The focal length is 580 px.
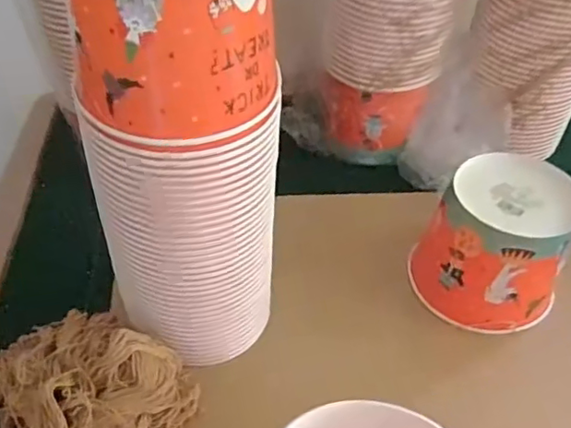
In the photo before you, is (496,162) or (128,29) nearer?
(128,29)

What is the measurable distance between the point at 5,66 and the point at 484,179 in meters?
1.080

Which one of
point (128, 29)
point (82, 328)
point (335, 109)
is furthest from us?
point (335, 109)

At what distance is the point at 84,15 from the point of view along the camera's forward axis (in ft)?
1.221

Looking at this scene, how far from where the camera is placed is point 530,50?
0.762 m

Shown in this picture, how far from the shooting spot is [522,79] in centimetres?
78.4

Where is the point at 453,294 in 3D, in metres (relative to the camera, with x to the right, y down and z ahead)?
(0.181, 0.092, 0.639)

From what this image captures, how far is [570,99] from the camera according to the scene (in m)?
0.840

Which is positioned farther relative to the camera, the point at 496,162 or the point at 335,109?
the point at 335,109

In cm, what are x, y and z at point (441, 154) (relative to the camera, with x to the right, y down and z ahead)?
(21.4, -7.6, 84.2)

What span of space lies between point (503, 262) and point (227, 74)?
351 mm

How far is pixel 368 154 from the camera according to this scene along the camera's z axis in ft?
2.825

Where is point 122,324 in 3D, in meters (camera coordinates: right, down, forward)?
(-0.175, 0.120, 0.595)

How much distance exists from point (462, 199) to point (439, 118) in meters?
0.260

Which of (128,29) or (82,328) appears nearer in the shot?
(128,29)

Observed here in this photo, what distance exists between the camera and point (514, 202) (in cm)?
61.9

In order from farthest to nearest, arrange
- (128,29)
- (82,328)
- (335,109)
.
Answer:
1. (335,109)
2. (82,328)
3. (128,29)

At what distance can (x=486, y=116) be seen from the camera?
0.828 m

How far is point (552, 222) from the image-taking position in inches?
23.28

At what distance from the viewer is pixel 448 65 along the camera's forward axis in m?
0.817

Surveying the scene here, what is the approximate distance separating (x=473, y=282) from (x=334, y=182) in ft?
1.161

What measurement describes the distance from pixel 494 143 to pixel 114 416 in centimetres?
61.6

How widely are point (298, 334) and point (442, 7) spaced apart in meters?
0.505
